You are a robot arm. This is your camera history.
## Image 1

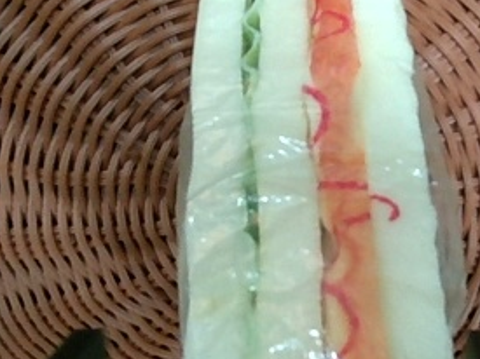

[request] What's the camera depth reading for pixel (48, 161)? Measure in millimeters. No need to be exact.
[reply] 225
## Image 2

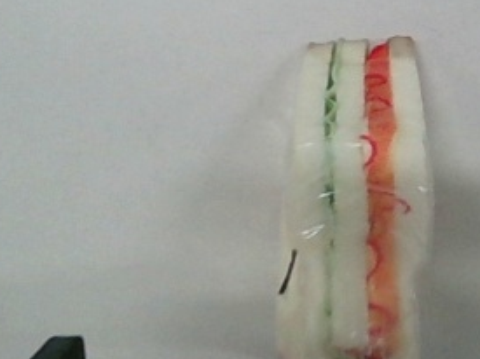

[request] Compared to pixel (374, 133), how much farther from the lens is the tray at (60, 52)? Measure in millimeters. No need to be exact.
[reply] 65
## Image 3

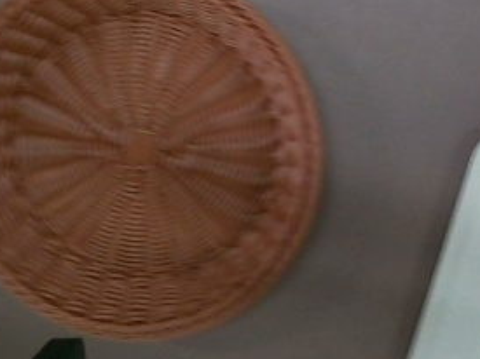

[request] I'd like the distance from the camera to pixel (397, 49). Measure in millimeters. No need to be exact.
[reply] 533
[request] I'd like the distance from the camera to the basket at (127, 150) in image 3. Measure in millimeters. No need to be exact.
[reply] 571
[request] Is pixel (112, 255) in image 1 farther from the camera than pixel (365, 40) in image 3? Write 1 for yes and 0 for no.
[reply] 0
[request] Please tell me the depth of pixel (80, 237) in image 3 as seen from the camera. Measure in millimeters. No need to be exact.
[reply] 591
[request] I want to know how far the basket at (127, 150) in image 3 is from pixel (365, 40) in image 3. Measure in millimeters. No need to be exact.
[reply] 213
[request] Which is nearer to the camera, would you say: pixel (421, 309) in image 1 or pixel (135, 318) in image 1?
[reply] pixel (421, 309) in image 1
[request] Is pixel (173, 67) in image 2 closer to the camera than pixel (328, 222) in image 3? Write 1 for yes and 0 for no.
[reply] 1
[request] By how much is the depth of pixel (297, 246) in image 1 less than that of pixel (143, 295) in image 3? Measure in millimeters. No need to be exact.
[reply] 451
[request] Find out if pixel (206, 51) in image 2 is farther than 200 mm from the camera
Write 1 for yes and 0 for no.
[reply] 1
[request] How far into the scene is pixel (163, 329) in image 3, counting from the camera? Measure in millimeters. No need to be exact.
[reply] 551
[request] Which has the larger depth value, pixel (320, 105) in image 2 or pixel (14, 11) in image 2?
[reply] pixel (14, 11) in image 2
